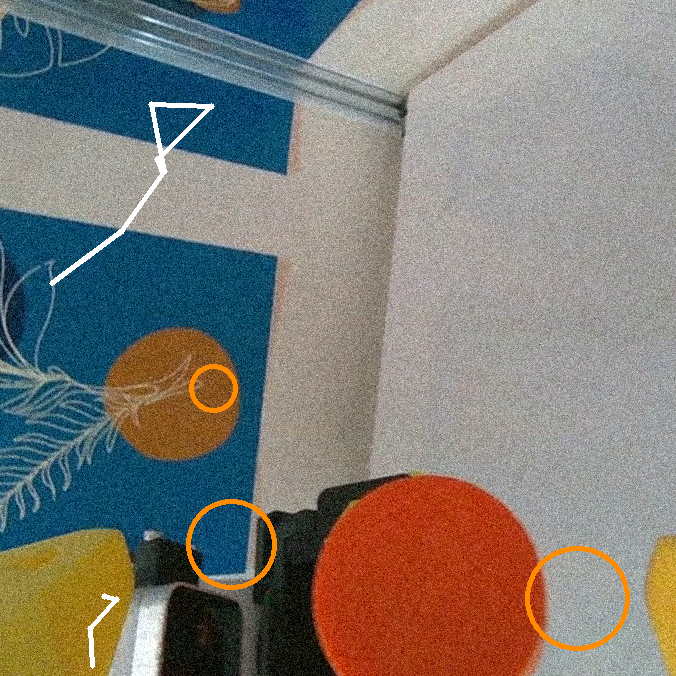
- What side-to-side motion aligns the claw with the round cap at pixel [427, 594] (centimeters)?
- right: 0.8 cm
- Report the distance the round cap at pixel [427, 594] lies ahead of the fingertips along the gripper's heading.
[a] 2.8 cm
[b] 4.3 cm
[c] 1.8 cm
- c
